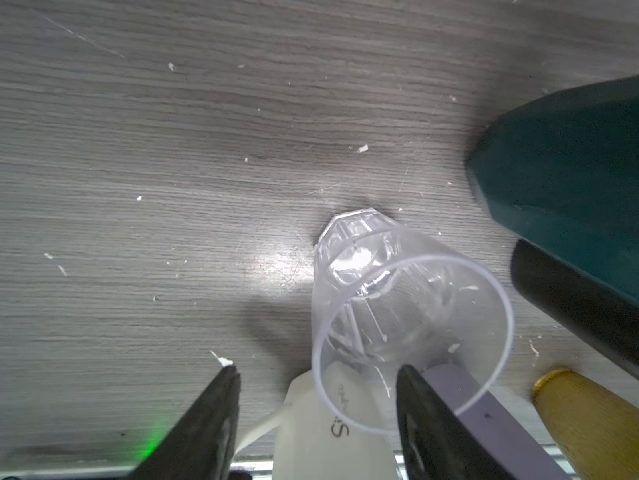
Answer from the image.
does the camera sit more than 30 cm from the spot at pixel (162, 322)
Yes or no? No.
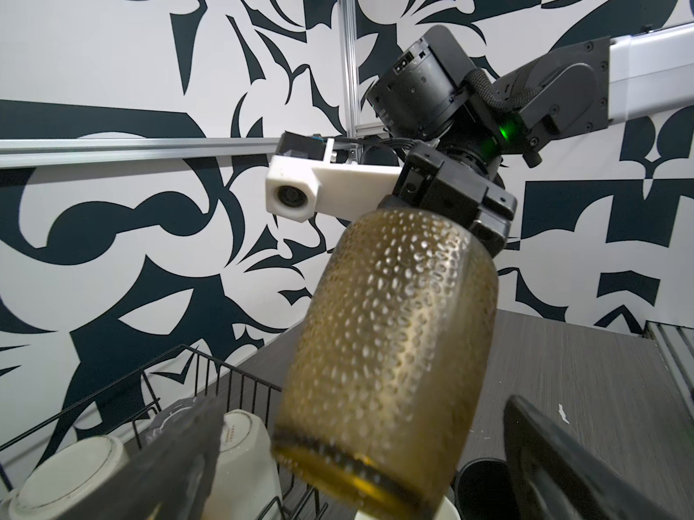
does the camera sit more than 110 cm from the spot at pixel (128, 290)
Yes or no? No.
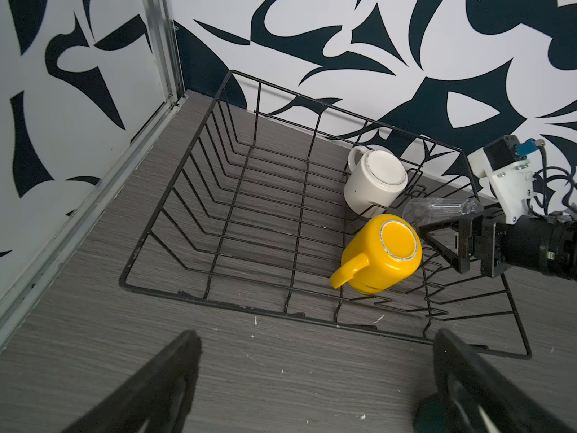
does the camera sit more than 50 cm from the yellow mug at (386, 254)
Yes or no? No.
